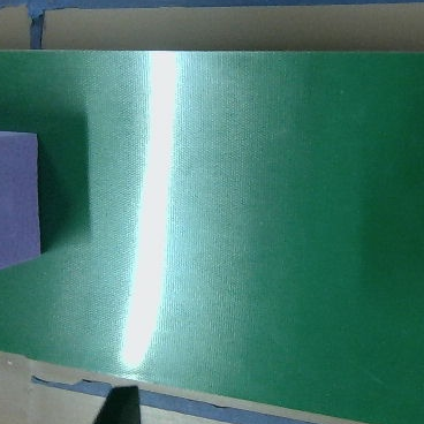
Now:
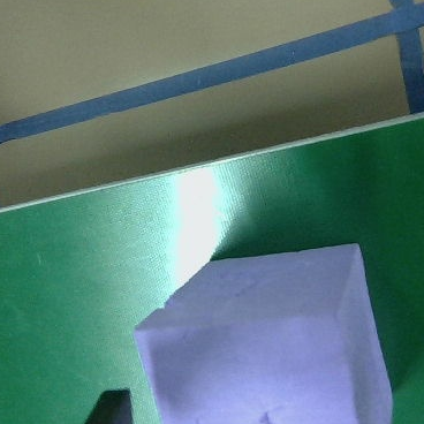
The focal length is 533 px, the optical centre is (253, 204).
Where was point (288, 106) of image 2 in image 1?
[343, 41]
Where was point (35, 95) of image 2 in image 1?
out of view
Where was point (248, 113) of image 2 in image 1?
[304, 38]
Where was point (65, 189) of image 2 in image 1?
hidden
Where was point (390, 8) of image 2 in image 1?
out of view
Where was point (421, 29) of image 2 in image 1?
out of view
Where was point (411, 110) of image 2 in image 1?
out of view
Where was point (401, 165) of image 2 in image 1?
out of view
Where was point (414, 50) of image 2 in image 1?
out of view
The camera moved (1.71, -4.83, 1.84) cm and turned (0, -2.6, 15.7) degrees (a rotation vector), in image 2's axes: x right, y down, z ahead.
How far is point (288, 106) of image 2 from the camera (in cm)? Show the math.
Match in image 1: (343, 41)
Lens distortion: small
With the camera's turn undone = (343, 41) rotated by (0, 2.6, -15.7) degrees = (320, 18)
Parallax in y = 18 - 106 = -88 px
Pixels from centre = 18 - 204 = -186 px
Depth = (focal length * move down - pixels from centre * move ahead) / parallax = (533 * (-4.83) - (-186) * 1.84) / (-88) = (-2574.39 - (-342.24)) / (-88) = -2232.15 / (-88) = 25.4 cm
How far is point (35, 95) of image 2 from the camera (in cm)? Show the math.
Match in image 1: out of view, so can't triangulate
Depth ~ 29.0 cm
